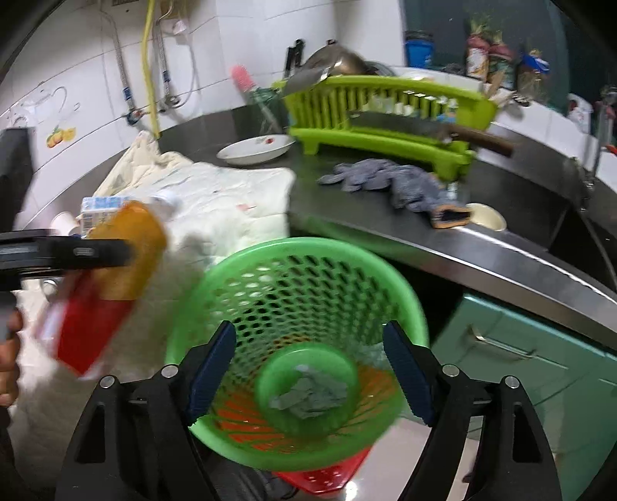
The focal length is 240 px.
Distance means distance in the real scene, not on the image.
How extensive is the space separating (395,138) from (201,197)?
356 millimetres

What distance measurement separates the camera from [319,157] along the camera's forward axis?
1.557 feet

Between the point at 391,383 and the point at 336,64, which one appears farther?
the point at 336,64

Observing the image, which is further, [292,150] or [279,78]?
[279,78]

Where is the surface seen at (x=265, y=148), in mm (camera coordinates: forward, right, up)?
(552, -108, 293)

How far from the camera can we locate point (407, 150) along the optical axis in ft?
1.21

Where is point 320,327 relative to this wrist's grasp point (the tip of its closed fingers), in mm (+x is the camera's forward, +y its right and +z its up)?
(280, 22, -79)

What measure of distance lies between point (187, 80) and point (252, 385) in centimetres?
90.0

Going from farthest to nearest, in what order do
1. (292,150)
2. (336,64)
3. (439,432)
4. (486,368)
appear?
1. (292,150)
2. (336,64)
3. (486,368)
4. (439,432)

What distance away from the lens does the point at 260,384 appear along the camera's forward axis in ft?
1.20

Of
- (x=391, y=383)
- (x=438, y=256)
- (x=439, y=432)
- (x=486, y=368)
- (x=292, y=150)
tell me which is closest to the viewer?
(x=439, y=432)

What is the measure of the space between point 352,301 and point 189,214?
275 millimetres

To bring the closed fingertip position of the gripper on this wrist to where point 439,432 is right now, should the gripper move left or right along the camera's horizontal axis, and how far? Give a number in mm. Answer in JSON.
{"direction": "right", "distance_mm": 35}

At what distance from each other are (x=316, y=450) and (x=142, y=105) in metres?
0.87

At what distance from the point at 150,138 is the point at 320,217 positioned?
557 mm

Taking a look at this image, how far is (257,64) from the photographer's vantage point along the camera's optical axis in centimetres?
59.4

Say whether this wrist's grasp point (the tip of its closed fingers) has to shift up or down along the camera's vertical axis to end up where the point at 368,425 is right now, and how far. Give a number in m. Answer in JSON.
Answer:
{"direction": "down", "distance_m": 0.098}

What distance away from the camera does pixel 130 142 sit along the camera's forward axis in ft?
1.66

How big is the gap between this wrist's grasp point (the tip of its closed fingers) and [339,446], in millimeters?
108

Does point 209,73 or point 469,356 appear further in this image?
point 209,73

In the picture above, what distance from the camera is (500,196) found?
0.34 m

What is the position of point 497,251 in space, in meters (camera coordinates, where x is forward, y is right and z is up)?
(0.226, 0.237, 0.014)

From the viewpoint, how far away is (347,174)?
360mm

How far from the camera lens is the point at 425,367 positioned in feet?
0.24

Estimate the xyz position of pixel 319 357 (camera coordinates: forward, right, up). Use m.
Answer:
(0.411, 0.022, -0.173)

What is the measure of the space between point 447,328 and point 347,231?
0.20 metres

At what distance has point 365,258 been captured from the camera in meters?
0.28
